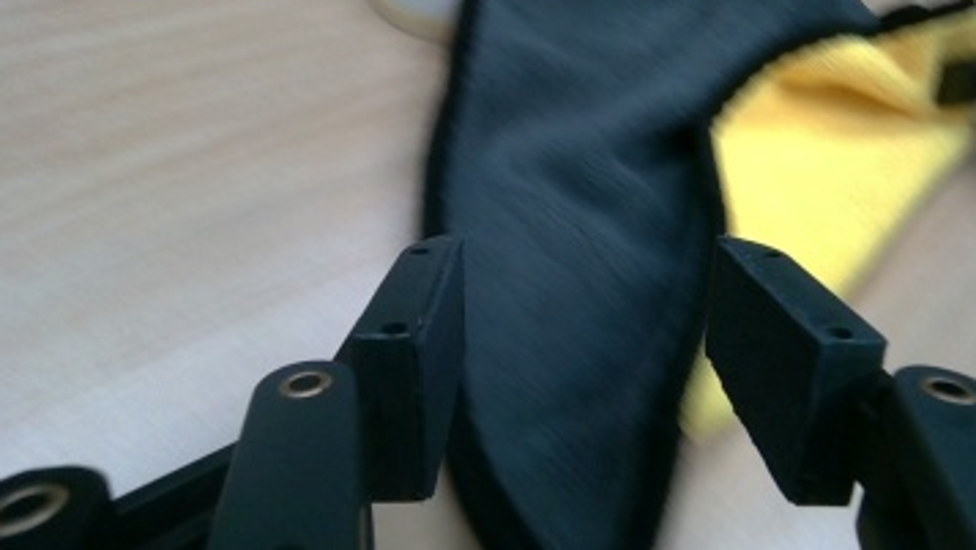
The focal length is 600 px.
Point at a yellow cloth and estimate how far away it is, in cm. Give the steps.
Location: (837, 143)
Endpoints: (780, 58), (932, 188)
Span in pixels = sqrt((932 - 780)**2 + (188 - 58)**2) = 200 px
Real span ~ 9.2 cm
Depth = focal length * real span / span in pixels = 600 * 9.2 / 200 = 27.6 cm
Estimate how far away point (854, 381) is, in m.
0.07
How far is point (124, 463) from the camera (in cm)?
13.5
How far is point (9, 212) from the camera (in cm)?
16.4
